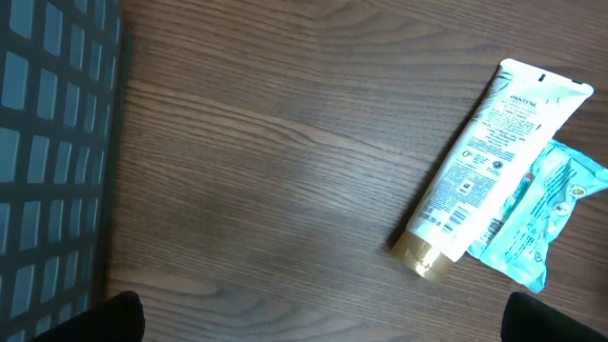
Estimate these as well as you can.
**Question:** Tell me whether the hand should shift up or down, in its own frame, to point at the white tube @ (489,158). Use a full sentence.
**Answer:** To aim directly at the white tube @ (489,158), the end effector must shift, in its own frame, down.

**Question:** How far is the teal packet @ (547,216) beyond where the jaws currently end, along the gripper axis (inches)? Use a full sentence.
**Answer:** Along where the gripper points, the separation between its tips and the teal packet @ (547,216) is 6.8 in.

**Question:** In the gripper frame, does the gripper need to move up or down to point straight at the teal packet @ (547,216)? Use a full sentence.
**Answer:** In the tool frame, pointing straight at the teal packet @ (547,216) requires the gripper to move down.

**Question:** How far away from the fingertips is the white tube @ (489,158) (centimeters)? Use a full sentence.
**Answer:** From the fingertips, the distance to the white tube @ (489,158) comes to 24.6 cm.

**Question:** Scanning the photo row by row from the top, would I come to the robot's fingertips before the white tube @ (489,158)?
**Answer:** No.

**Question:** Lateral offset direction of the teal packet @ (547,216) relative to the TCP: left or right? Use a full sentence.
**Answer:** Compared with the jaws, the teal packet @ (547,216) is off to the right.

